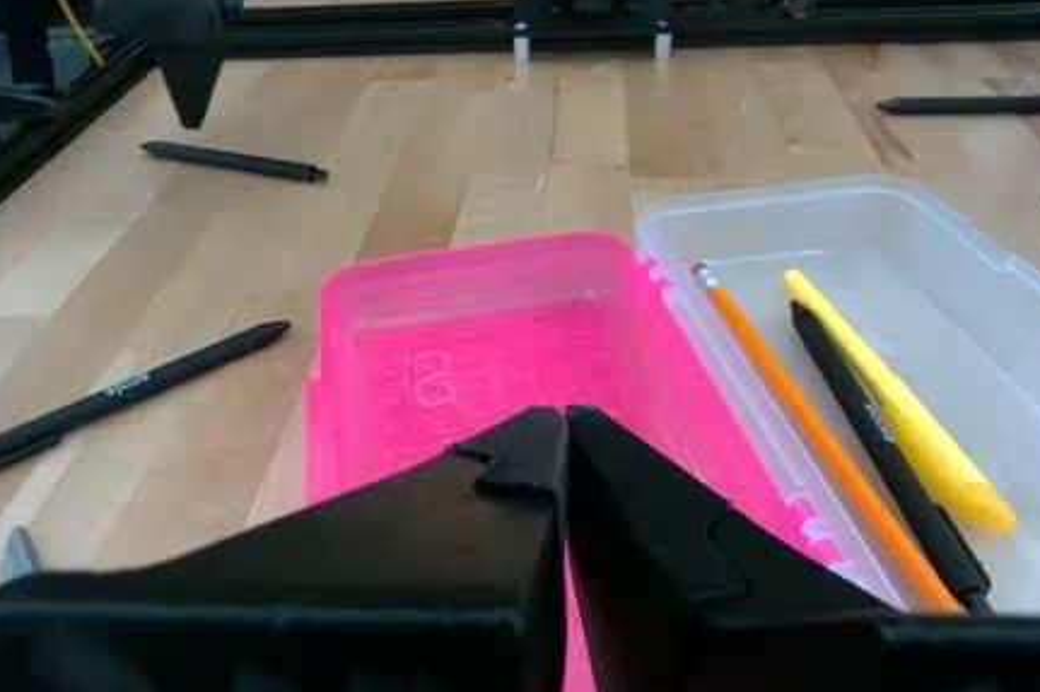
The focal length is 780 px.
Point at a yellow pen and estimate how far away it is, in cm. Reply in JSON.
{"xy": [956, 483], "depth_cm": 24.9}
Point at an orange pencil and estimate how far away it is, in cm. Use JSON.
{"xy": [850, 478], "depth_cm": 26.1}
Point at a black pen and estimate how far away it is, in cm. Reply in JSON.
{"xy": [34, 435], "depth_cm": 30.7}
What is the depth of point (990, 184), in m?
0.413
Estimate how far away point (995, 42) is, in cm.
55.9
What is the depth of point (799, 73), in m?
0.541
